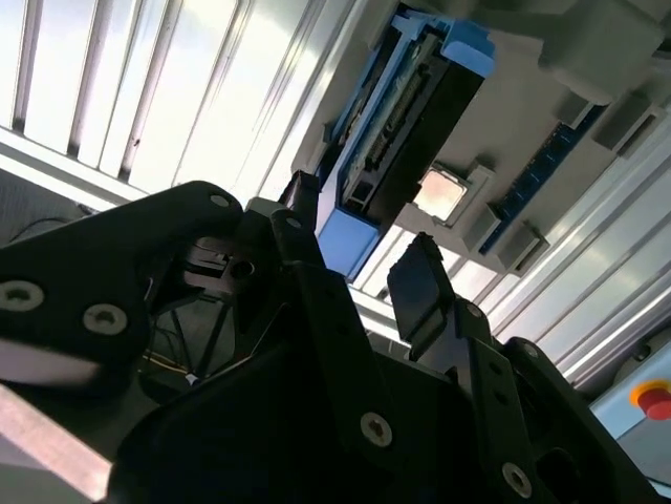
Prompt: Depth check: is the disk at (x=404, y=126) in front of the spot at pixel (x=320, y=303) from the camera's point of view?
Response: Nope.

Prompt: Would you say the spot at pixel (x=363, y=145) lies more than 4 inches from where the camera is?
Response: Yep.

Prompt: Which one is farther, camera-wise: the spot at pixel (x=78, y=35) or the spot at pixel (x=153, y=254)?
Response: spot at pixel (x=78, y=35)

